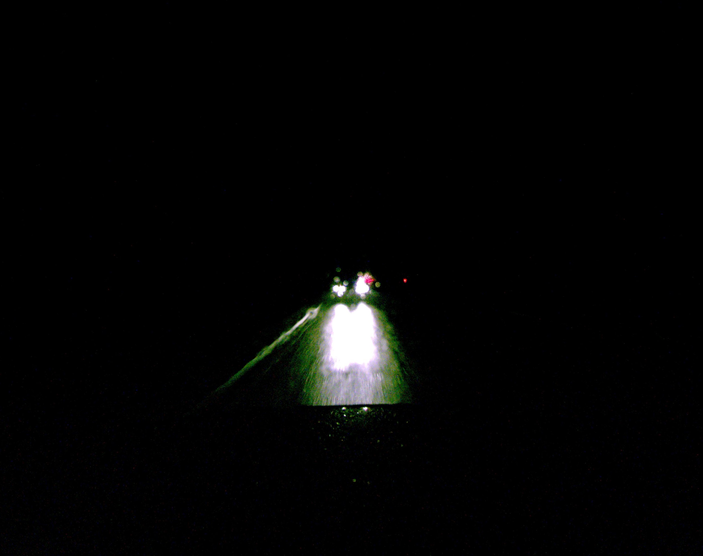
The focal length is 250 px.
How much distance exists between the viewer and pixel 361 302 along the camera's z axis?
17.3 meters

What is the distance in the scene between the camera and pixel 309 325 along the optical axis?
8992mm

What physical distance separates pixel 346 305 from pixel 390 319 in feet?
18.9

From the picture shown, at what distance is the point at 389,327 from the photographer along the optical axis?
8.11m

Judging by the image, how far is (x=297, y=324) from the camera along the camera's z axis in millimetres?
8483

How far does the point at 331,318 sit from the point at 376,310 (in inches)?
104

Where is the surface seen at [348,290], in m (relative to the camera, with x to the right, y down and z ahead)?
(-0.33, 0.67, 17.18)

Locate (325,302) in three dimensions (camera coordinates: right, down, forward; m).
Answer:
(-1.77, 1.43, 15.92)

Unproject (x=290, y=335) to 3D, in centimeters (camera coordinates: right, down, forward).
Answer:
(-178, 156, 705)

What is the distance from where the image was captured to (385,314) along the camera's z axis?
1089cm

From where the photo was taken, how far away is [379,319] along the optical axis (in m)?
9.62

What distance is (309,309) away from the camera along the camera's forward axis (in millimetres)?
12614

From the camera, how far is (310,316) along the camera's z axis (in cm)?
1047

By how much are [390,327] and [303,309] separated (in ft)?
19.2

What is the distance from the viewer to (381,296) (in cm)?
2067
